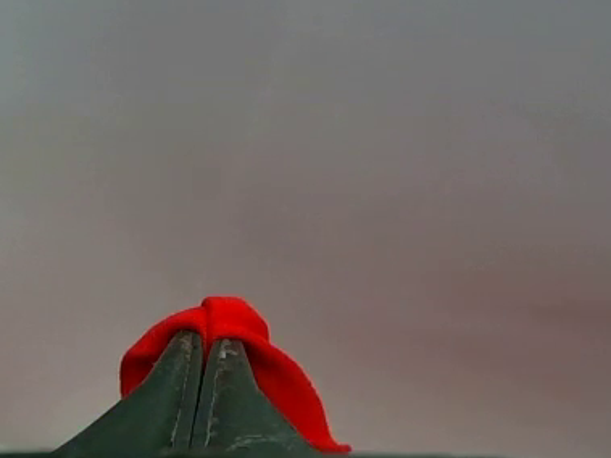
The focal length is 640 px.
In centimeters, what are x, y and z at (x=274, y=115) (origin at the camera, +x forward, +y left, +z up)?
(32.1, 1.6, 5.6)

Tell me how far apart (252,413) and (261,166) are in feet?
0.842

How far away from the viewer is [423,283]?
0.407 m

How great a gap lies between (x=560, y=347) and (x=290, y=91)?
27.6cm

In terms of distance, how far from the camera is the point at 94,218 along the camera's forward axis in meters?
0.360

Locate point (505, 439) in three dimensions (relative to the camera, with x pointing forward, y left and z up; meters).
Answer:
(0.536, -0.166, -0.176)

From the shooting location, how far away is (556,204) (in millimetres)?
368

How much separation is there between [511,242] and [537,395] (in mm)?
170

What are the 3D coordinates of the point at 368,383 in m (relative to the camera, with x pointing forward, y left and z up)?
(0.477, -0.047, -0.116)

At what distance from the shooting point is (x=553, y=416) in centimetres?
51.4

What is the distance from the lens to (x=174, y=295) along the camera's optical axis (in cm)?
40.5

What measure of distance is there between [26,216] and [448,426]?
365mm

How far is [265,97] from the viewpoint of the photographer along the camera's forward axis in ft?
1.030

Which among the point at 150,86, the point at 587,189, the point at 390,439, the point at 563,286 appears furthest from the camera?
the point at 390,439

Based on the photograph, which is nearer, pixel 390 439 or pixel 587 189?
pixel 587 189

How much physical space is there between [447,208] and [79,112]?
0.205m

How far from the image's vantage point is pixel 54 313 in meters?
0.414

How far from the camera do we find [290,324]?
0.429 m

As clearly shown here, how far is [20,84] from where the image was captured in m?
0.301

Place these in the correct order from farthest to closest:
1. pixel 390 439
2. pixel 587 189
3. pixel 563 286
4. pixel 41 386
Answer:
pixel 390 439, pixel 41 386, pixel 563 286, pixel 587 189

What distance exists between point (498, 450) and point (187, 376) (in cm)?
50.4

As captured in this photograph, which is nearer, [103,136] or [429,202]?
[103,136]
